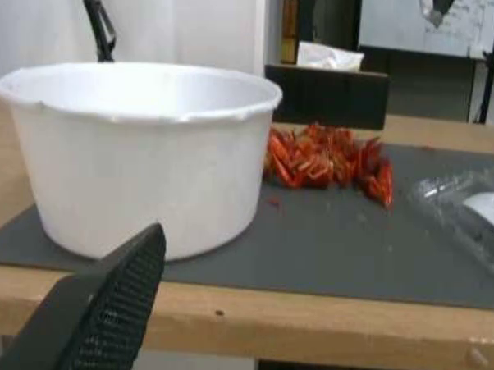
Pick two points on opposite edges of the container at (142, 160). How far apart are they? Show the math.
Actual size ≈ 17.5 cm
Edge pixels: (24, 157), (262, 165)
Size in pixels = √((262 - 24)² + (165 - 157)²) = 238 px
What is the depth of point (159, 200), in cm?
27.8
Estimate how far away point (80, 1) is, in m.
0.842
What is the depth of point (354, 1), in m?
2.648
